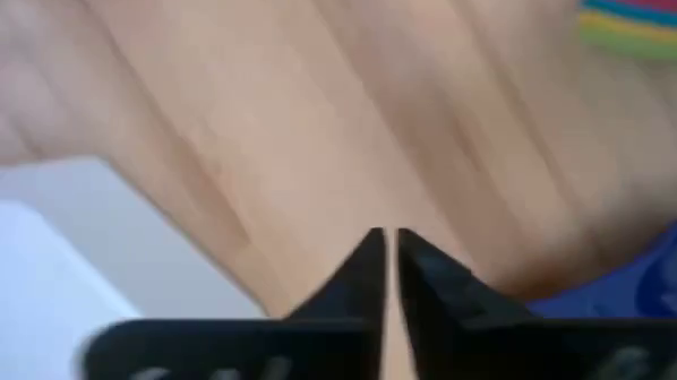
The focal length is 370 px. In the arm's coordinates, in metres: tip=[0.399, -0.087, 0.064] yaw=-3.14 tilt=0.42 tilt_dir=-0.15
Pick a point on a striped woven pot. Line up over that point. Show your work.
Striped woven pot: pixel (656, 14)
Going straight down, the gripper lands at: (438, 182)
Gap right in the image ≈ 0.065 m
Gap up in the image ≈ 0.066 m
Image right, in the arm's axes = (cos(yaw), sin(yaw)) = (cos(-3.14), sin(-3.14)) = (-1.000, -0.002)
Image up, in the arm's axes = (-sin(yaw), cos(yaw)) = (0.002, -1.000)
Move = gap right * image right + gap up * image up = 0.065 * (-1.000, -0.002) + 0.066 * (0.002, -1.000) = (-0.065, -0.066) m
Target = tip + move = (0.399, -0.087) + (-0.065, -0.066) = (0.334, -0.153) m
Distance to move = sqrt((-0.065)^2 + (-0.066)^2) = 0.093 m
Lined up before the move (within 0.02 m)? 0.093 >= 0.02, so no
